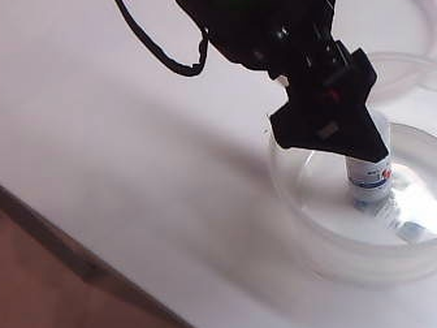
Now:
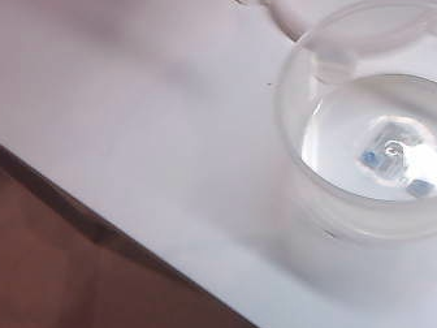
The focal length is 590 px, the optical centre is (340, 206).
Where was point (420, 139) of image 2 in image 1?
[410, 185]
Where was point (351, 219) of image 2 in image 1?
[342, 261]
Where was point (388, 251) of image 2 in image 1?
[377, 294]
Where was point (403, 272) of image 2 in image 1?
[392, 314]
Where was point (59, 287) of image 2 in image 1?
[48, 325]
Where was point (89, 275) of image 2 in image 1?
[78, 314]
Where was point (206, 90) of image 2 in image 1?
[203, 135]
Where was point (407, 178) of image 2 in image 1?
[398, 222]
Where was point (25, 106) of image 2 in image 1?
[27, 148]
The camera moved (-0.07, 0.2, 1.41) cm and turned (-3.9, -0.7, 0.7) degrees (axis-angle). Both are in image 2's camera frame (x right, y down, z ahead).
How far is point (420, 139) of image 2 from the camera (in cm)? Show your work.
In image 1: (410, 185)
Lens distortion: small
Without the rotation = (410, 185) rotated by (3.9, 0.7, -0.7) degrees = (417, 144)
Shift in y = 144 − 139 = 5 px, too small to triangulate
Depth ≈ 43.8 cm
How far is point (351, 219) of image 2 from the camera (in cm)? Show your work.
In image 1: (342, 261)
Lens distortion: small
Without the rotation = (342, 261) rotated by (3.9, 0.7, -0.7) degrees = (350, 221)
Shift in y = 221 − 219 = 2 px, too small to triangulate
Depth ≈ 41.5 cm
